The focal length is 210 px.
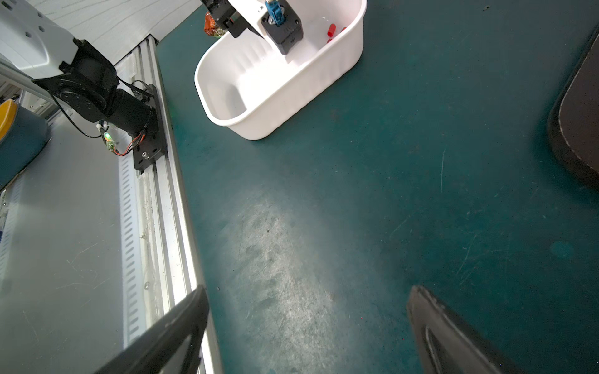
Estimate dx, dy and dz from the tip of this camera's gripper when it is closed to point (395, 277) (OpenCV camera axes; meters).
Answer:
(0.091, 0.038, 0.116)

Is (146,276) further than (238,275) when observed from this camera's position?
Yes

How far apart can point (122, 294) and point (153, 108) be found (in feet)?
1.082

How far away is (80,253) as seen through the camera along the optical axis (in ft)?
1.261

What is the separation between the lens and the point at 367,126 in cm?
27.7

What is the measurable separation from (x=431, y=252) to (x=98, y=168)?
63.8 centimetres

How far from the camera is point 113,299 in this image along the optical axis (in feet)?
1.058

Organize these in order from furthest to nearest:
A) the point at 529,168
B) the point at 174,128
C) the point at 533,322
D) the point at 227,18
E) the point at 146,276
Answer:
1. the point at 174,128
2. the point at 146,276
3. the point at 227,18
4. the point at 529,168
5. the point at 533,322

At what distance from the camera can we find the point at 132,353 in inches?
2.42

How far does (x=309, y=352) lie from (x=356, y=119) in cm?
26.1

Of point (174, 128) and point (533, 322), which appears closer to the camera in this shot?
point (533, 322)

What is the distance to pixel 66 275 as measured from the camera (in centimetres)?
37.7

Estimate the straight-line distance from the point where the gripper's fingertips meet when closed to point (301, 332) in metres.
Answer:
0.160

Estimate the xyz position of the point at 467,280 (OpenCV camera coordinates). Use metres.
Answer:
(0.150, 0.084, 0.192)

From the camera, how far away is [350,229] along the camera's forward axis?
0.241 meters

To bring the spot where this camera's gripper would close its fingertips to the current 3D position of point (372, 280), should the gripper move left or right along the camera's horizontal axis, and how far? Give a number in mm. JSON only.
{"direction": "right", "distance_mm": 70}

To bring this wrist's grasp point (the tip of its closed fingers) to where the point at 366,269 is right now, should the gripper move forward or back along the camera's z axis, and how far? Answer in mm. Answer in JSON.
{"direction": "forward", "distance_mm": 127}

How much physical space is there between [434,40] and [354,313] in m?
0.338

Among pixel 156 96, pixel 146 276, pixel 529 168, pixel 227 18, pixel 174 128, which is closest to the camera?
pixel 529 168

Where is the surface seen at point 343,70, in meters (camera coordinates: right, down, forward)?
(0.056, -0.147, 0.295)

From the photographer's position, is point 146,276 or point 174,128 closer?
point 146,276

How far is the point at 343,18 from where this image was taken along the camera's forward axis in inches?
13.48

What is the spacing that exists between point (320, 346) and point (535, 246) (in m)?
0.215

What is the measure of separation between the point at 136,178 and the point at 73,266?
0.582ft

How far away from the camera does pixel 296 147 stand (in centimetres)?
30.4

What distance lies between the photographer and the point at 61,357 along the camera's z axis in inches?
12.51

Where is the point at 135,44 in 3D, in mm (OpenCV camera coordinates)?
(-475, -362, 590)
